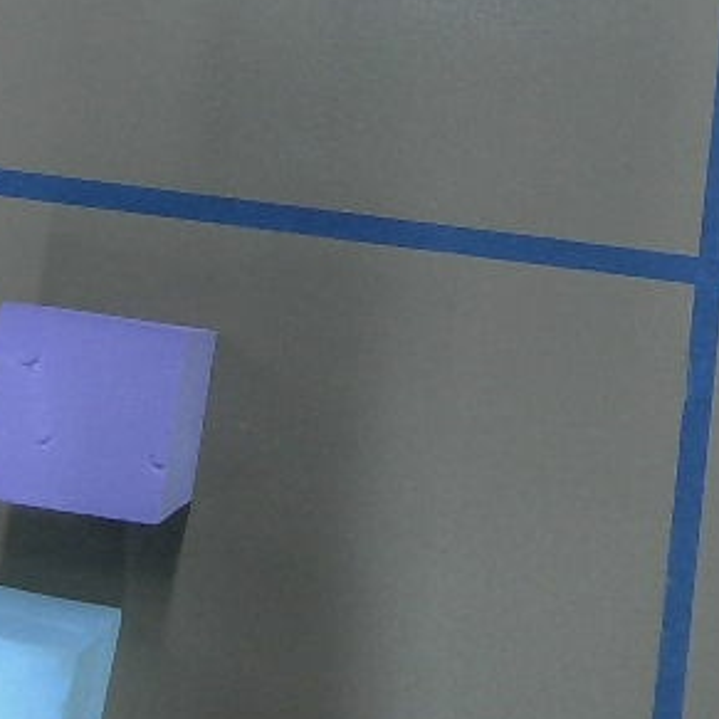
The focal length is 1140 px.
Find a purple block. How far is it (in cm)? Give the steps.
Pixel: (92, 406)
Edge pixels: (76, 510), (104, 317)
Size in pixels = √((104 − 76)² + (510 − 317)²) = 195 px
Real size ≈ 5.9 cm
Depth = focal length × real size ÷ size in pixels = 1140 × 5.9 ÷ 195 = 34.5 cm
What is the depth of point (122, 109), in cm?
42.5
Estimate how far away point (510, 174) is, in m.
0.416
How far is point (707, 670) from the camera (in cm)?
39.2
